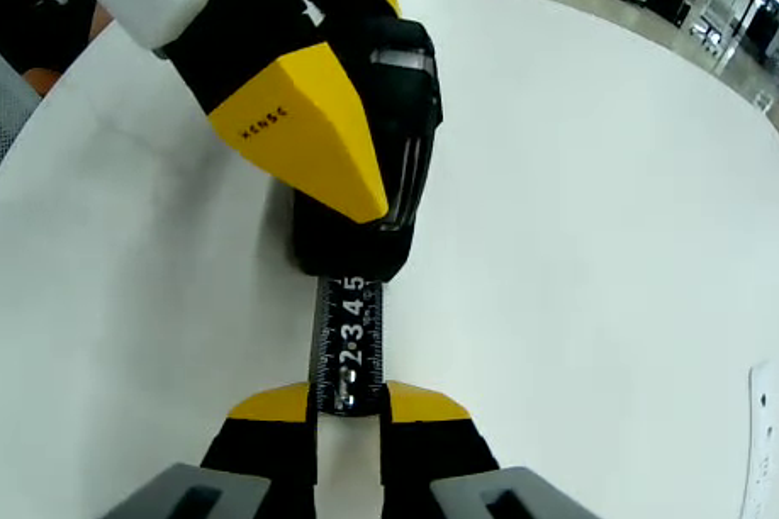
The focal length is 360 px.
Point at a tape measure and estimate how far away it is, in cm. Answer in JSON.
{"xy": [345, 360], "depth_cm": 11.5}
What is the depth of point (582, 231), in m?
0.17
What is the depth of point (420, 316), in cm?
14.1
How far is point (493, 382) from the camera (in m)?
0.13
